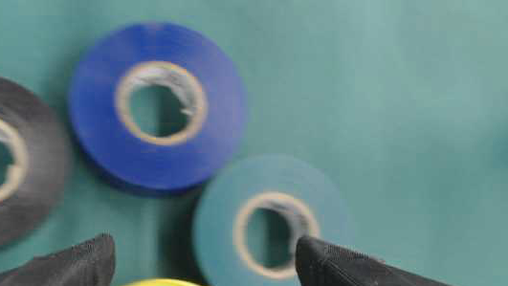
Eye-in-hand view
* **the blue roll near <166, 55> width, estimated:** 7.3cm
